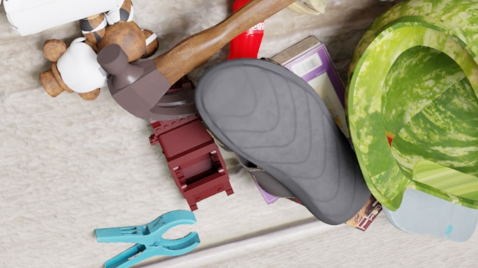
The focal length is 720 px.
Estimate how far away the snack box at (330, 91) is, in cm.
82.1
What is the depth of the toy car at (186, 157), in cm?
79.5
